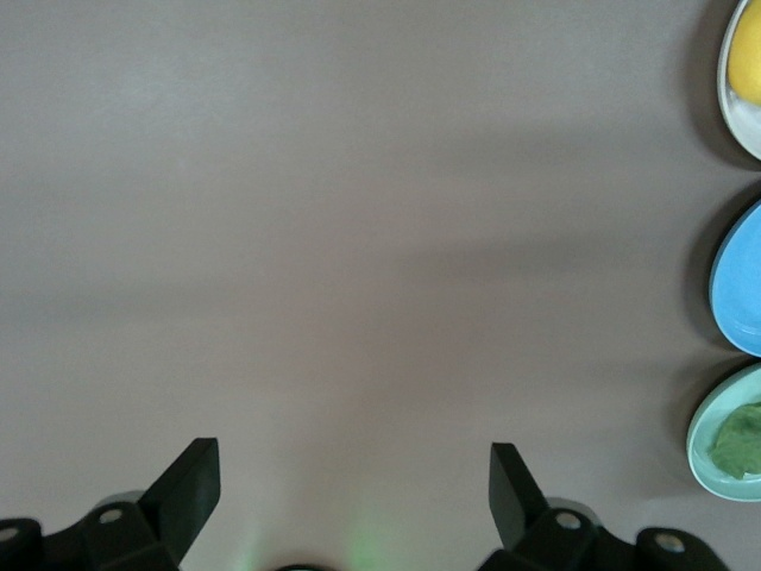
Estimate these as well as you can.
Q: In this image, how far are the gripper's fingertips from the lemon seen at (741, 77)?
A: 16.5 inches
